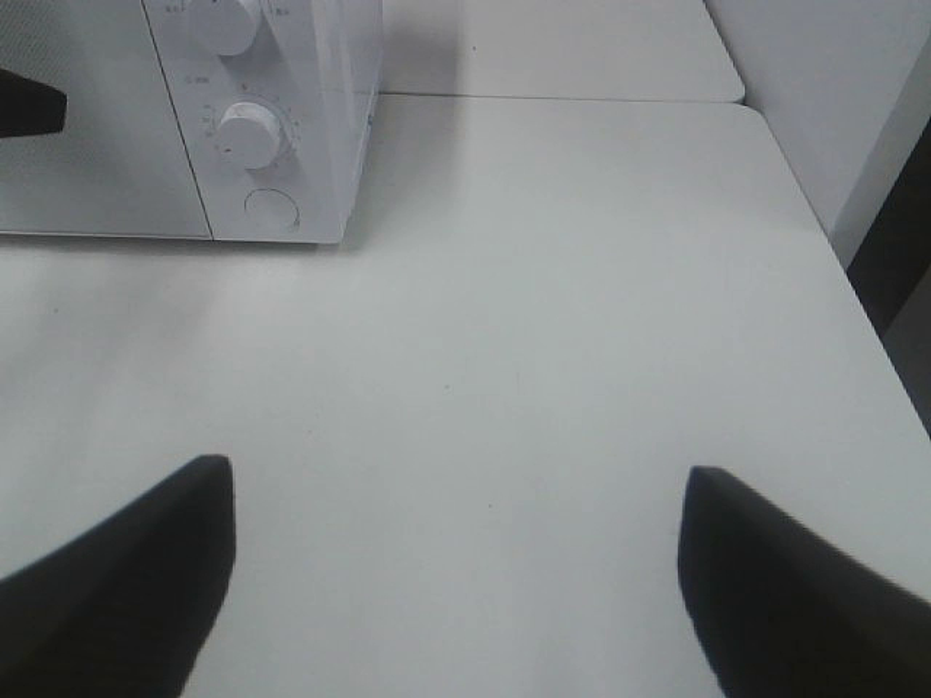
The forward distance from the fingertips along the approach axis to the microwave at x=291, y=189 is 38.9 cm.
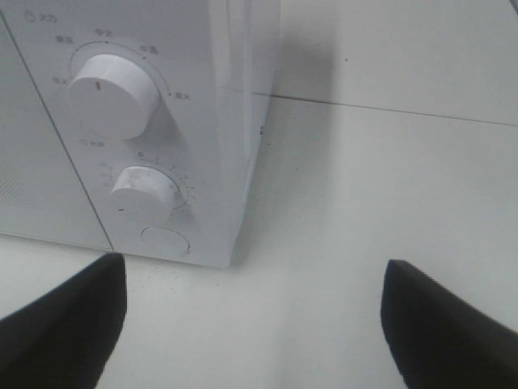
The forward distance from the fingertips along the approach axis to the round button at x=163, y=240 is 15.9 cm.
